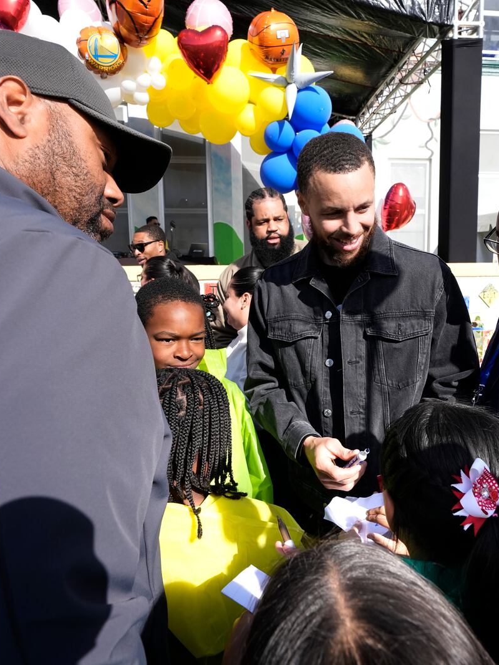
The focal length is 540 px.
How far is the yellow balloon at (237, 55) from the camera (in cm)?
487.5
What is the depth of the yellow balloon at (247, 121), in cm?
507.4
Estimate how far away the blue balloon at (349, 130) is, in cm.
537.5
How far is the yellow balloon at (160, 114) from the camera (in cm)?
512.9
